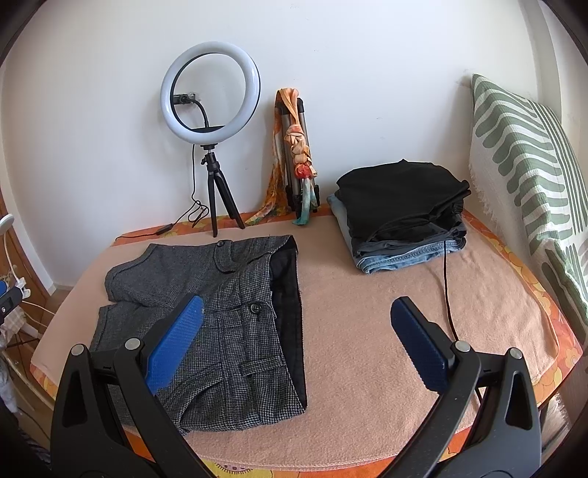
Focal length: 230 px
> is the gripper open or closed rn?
Open
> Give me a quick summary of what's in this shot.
A gripper is over a table covered with a pinkish-tan cloth, with a dark grey garment on the left, a stack of folded black and denim clothes at the back right, and a ring light on a tripod behind.
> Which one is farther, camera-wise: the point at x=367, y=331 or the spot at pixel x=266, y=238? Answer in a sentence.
Comparing the point at x=367, y=331 with the spot at pixel x=266, y=238, the object at greater depth is the spot at pixel x=266, y=238.
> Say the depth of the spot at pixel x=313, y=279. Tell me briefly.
The depth of the spot at pixel x=313, y=279 is 397 millimeters.
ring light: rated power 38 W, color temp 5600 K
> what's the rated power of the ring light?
The ring light is rated at 38 W.
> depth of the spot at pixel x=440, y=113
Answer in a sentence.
The spot at pixel x=440, y=113 lies at roughly 497 millimeters from the camera.
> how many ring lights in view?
One
